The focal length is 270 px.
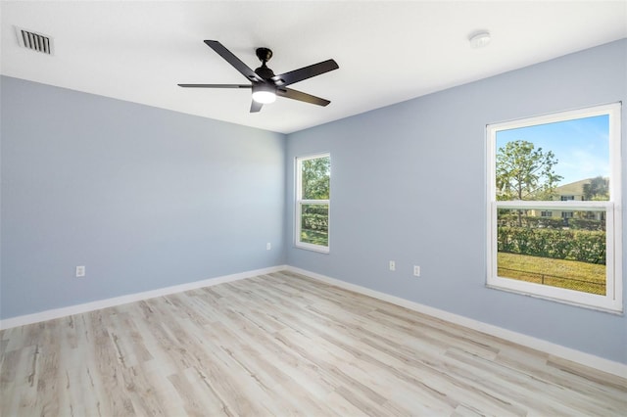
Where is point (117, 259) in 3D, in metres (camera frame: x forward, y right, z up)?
(3.38, -2.49, -0.65)

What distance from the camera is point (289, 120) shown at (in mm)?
4273

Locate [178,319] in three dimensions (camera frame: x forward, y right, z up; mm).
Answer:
(2988, -1512, -1248)

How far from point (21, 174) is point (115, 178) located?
0.81 metres

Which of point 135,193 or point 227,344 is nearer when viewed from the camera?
point 227,344

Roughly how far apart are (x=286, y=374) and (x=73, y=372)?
1643 mm

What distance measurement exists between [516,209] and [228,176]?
389 cm

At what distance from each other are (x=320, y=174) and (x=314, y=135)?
68cm

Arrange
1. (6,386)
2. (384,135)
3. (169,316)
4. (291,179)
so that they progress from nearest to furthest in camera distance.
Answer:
(6,386)
(169,316)
(384,135)
(291,179)

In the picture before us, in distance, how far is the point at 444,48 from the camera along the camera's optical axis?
2.22 m

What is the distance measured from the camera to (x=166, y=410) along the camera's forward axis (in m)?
1.68

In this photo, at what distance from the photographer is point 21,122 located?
2840mm

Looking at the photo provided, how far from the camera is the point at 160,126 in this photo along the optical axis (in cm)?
372

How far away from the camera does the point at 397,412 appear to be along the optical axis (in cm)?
168

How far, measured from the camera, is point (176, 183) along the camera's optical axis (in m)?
3.88

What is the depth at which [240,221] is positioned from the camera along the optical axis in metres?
4.56

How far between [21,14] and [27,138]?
1.57m

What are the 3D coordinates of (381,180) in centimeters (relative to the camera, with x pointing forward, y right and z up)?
(365, 93, 38)

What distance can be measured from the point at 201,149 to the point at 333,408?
3743 mm

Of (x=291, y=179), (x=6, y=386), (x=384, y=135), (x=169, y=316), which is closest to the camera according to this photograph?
(x=6, y=386)

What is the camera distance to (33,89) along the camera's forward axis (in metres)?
2.90

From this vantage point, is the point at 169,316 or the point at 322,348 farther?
the point at 169,316

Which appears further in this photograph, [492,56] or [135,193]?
[135,193]
